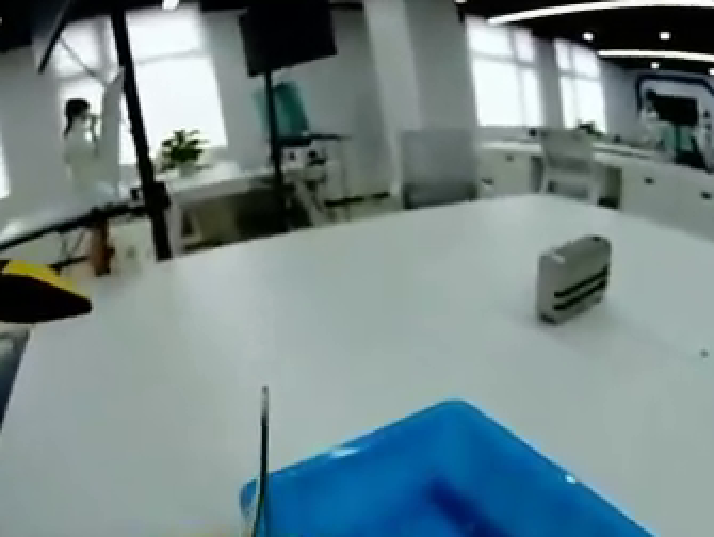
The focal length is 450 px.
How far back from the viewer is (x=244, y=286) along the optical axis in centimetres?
56.7

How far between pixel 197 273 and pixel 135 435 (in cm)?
38.4

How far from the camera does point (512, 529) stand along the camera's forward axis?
181 millimetres

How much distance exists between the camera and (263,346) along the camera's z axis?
1.315 feet

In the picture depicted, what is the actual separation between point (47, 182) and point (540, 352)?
14.209 ft

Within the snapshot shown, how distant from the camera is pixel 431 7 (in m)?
3.492

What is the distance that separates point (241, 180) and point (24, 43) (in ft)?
10.229

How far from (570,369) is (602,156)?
9.063ft

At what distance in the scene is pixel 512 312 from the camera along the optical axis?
44.8cm

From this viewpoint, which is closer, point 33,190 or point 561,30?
point 33,190

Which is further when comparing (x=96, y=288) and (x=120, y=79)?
(x=120, y=79)

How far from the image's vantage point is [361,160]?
4653mm

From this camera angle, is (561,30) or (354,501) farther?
(561,30)

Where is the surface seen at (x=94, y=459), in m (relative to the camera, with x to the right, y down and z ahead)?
(-0.173, 0.128, 0.246)

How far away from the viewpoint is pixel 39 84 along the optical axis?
3179mm

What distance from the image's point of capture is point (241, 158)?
13.977ft

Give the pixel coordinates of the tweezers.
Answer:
(263, 469)

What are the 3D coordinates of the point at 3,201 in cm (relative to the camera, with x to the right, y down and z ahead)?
(-319.6, -74.4, 320.6)
